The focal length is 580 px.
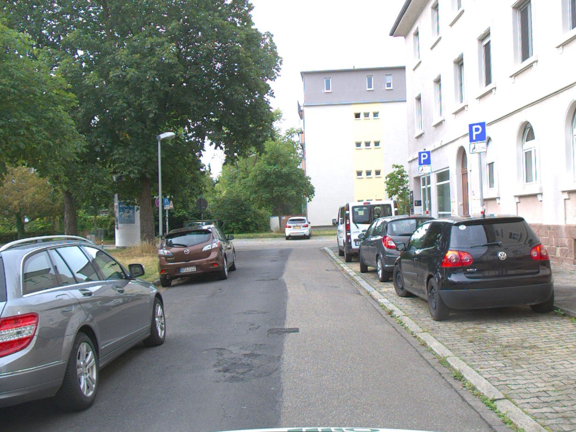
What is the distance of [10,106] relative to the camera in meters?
16.1

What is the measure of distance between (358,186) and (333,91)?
938 centimetres

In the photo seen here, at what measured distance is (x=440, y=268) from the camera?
8.33 metres

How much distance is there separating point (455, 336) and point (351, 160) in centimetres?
5092

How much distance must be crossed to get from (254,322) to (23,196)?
41.9m

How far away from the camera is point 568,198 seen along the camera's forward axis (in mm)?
12562

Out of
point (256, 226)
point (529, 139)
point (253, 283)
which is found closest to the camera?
point (253, 283)

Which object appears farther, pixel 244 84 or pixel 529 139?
pixel 244 84

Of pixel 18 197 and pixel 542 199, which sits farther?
pixel 18 197

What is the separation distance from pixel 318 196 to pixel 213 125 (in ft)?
110

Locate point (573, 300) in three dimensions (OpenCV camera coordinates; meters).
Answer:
(4.30, 1.21, 8.66)

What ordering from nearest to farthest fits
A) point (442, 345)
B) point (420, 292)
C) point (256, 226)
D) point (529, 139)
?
point (442, 345), point (420, 292), point (529, 139), point (256, 226)

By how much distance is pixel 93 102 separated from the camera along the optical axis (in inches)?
856

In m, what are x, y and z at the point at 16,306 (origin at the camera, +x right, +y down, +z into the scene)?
(-1.94, 0.62, 4.21)

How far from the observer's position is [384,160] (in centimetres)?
5735

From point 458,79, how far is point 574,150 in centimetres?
883

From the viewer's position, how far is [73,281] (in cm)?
513

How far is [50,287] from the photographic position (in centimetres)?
475

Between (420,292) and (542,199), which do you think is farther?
(542,199)

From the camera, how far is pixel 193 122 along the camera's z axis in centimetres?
2343

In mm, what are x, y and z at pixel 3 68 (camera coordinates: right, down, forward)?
(-6890, -3391, 14234)

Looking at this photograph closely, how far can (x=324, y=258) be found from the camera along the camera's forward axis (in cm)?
2197

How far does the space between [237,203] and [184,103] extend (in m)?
30.9
